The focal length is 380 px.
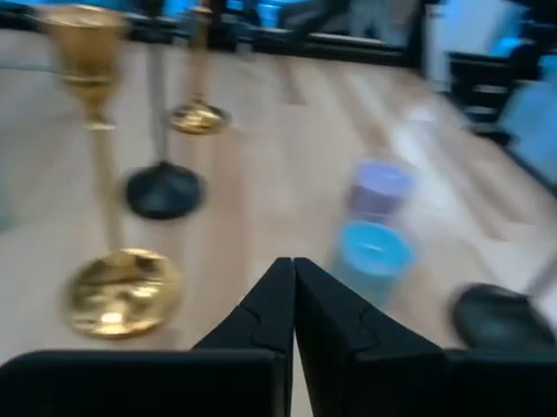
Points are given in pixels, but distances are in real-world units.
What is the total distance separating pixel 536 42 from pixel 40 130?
0.855m

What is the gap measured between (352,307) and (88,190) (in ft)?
0.972

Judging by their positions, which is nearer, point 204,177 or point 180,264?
point 180,264

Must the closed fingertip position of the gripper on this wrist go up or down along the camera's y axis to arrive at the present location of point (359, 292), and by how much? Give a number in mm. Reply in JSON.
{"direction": "down", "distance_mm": 35}

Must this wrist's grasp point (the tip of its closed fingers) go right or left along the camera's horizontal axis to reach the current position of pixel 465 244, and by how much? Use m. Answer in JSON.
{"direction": "right", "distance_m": 0.154}

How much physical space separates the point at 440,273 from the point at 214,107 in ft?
1.023

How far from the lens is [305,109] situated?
0.503 meters

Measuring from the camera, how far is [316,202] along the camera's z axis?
34.3cm

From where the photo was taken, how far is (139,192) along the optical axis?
0.300 metres

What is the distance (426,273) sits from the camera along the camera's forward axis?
0.956ft

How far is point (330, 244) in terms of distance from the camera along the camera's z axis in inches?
11.83

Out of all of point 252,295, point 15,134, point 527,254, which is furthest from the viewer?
point 15,134

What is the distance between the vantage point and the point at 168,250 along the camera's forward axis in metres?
0.271

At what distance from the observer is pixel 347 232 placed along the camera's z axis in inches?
10.19

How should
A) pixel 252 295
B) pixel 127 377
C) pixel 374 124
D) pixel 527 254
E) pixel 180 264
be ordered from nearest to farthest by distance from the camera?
pixel 127 377
pixel 252 295
pixel 180 264
pixel 527 254
pixel 374 124

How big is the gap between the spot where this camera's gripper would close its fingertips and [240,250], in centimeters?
17.5

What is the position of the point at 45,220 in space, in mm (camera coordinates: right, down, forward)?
(-177, 9, 275)

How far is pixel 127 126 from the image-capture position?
402 millimetres

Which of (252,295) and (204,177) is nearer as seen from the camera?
(252,295)

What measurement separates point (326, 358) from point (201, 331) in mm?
168

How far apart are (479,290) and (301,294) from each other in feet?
0.762

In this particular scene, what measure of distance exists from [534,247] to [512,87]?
0.555 meters

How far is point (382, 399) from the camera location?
0.048 m

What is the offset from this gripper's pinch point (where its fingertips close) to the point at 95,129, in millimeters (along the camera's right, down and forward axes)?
(-84, -55, 50)

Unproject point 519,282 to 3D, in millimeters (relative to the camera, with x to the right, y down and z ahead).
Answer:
(187, 57, 299)

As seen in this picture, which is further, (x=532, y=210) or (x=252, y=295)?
(x=532, y=210)

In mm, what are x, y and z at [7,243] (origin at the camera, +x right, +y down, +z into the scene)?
(-190, 25, 252)
